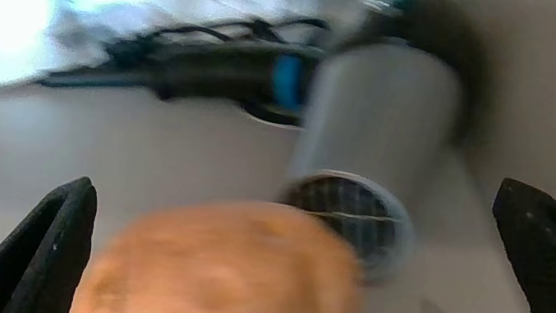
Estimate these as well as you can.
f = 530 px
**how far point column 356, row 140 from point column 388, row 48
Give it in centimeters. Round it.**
About 7 cm.

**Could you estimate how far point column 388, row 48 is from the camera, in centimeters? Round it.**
About 27 cm.

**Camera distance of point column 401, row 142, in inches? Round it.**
About 9 in.

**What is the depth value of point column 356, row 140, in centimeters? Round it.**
About 22 cm.

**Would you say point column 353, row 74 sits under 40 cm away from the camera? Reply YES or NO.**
YES.

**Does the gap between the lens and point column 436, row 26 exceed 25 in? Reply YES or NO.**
NO.

